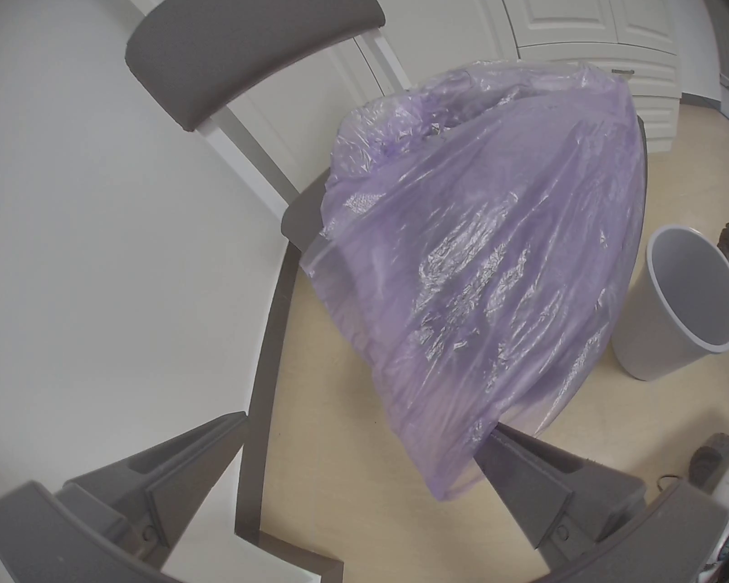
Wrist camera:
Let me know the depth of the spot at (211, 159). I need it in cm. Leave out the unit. 66.6
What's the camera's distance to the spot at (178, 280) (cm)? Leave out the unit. 51.5
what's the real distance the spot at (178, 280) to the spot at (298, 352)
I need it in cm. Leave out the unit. 43.1
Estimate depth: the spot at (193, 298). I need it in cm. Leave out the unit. 54.5
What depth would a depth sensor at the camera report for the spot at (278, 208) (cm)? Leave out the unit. 34.3
